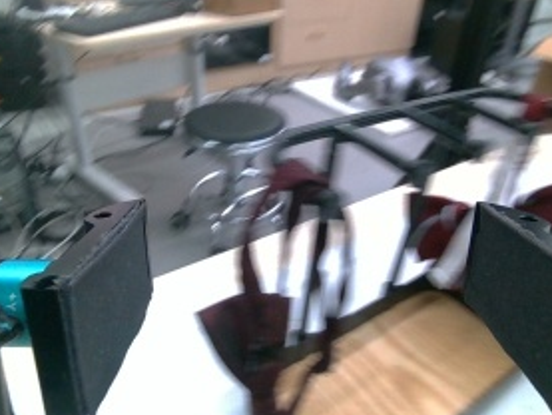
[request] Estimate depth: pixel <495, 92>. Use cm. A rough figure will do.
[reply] 27 cm
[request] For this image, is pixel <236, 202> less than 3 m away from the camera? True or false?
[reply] True
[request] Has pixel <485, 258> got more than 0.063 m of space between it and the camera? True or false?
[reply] True
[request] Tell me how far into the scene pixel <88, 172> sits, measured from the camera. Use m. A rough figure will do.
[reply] 1.69 m
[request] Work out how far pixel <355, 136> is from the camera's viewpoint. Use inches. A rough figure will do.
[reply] 8 in
